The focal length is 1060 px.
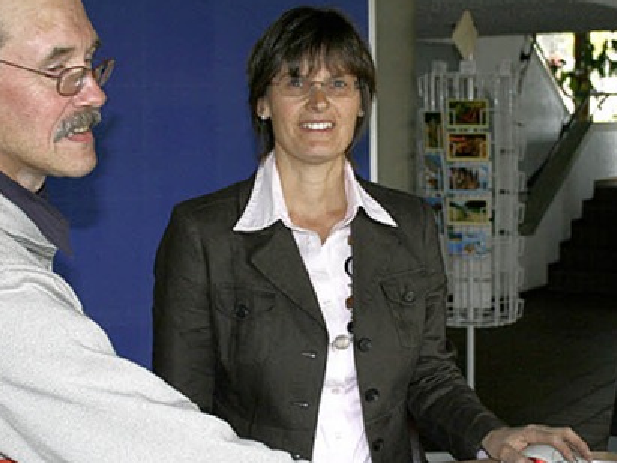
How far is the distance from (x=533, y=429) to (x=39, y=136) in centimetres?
105

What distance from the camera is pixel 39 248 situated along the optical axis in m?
1.43

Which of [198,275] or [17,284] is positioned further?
[198,275]

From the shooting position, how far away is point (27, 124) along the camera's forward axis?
4.72 feet

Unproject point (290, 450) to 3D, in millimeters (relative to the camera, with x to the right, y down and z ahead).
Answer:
(-37, 443, 2145)

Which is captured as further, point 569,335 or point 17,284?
point 569,335

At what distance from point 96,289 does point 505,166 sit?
194 centimetres

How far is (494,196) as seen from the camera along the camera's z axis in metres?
4.85

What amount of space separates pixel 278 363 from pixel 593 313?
7.52 metres

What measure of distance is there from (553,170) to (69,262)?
25.7 ft

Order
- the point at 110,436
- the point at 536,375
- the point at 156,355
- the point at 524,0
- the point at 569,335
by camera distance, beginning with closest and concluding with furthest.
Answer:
1. the point at 110,436
2. the point at 156,355
3. the point at 524,0
4. the point at 536,375
5. the point at 569,335

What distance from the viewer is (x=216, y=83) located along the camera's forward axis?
13.5ft

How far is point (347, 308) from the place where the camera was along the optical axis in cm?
226

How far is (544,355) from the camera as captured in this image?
7515 millimetres

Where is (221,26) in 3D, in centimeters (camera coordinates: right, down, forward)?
(-33, -78, 409)

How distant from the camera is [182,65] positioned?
404 centimetres

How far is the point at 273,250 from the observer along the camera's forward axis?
2244 mm

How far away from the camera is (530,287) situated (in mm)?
10369

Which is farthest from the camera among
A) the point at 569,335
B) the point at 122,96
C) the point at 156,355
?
the point at 569,335

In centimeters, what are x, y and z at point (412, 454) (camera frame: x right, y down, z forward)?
(23, 49, 230)

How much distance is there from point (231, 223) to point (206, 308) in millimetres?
195

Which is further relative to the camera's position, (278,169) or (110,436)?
(278,169)

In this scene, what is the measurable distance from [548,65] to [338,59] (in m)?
9.76
